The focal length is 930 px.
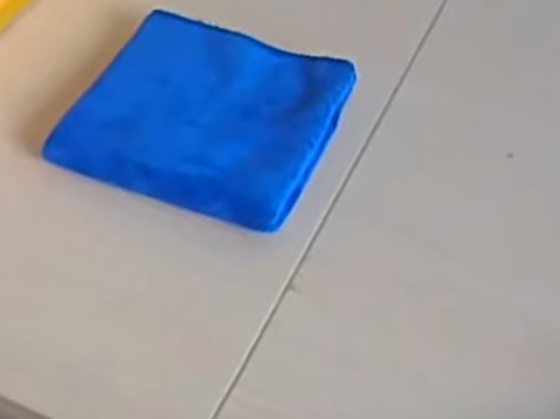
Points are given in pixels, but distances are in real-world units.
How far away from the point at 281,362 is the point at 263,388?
2.0 centimetres

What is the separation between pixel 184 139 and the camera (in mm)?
619

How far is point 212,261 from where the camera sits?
1.975ft

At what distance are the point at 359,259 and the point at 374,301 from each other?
3.6cm

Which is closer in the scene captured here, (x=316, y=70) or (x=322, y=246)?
(x=322, y=246)

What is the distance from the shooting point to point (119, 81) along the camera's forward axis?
647mm

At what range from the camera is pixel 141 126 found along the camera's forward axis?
0.623m

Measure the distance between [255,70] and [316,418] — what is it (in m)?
0.273

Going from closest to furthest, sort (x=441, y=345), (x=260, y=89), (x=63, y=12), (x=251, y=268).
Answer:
1. (x=441, y=345)
2. (x=251, y=268)
3. (x=260, y=89)
4. (x=63, y=12)

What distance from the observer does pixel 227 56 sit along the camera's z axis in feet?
2.211

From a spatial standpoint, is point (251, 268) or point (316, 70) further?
point (316, 70)

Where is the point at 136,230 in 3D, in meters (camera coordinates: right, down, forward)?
(-0.095, 0.014, 0.616)

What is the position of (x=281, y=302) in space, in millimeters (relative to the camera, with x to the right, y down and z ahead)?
(1, 57, 564)

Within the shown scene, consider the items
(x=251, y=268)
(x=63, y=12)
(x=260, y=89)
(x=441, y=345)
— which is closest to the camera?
(x=441, y=345)

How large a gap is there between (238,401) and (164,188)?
0.502ft

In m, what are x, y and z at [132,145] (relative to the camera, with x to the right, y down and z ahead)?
(-0.096, -0.042, 0.612)

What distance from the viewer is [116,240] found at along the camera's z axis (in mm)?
614

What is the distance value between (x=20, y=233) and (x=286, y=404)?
219mm

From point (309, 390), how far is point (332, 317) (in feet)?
0.176

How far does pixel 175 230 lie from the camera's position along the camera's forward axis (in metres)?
0.611

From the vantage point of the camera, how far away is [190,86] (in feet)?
2.130

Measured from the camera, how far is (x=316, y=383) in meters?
0.518
